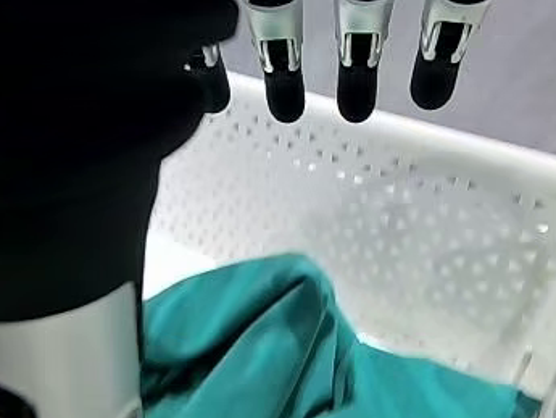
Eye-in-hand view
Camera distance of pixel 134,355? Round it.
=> About 8 cm
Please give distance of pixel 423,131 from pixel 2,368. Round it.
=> About 27 cm
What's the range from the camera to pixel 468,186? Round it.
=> About 29 cm
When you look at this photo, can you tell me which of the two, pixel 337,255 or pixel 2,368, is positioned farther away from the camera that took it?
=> Pixel 337,255
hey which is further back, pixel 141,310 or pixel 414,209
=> Pixel 414,209
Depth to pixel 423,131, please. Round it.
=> About 30 cm
